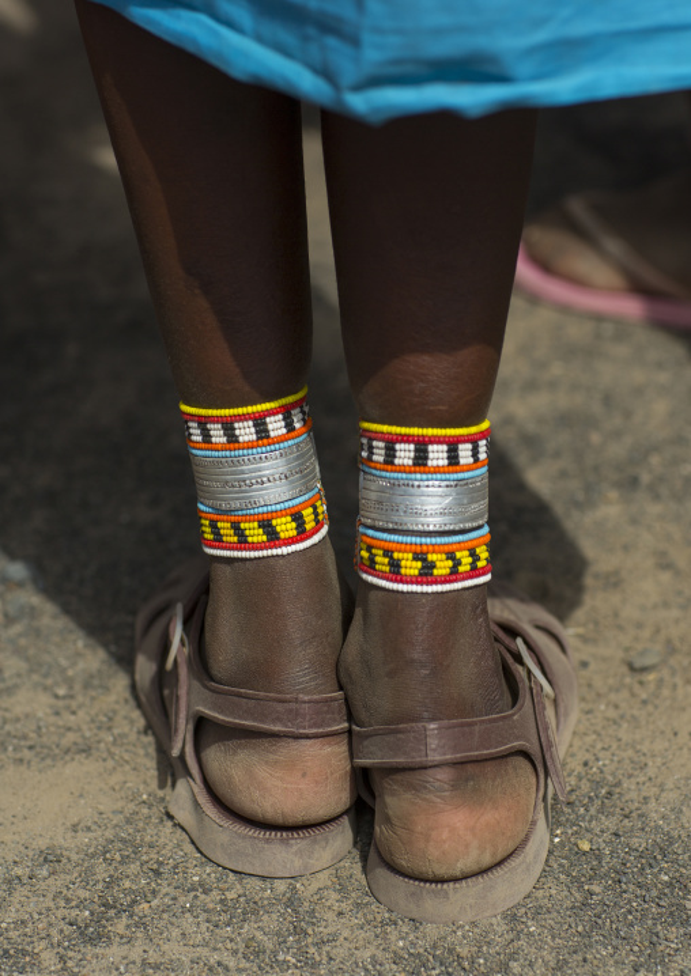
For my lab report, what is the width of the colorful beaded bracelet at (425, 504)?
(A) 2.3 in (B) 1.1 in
(A) 2.3 in
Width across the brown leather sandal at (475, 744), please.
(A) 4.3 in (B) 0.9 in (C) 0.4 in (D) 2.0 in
(A) 4.3 in
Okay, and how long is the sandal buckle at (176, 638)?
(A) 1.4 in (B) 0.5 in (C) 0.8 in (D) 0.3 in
(A) 1.4 in
